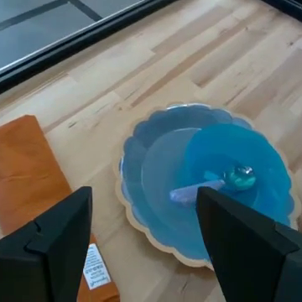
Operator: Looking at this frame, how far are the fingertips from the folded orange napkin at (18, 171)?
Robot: 22.8 centimeters
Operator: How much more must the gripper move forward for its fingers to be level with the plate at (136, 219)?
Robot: 15.8 centimeters
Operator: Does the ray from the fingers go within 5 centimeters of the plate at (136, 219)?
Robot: No
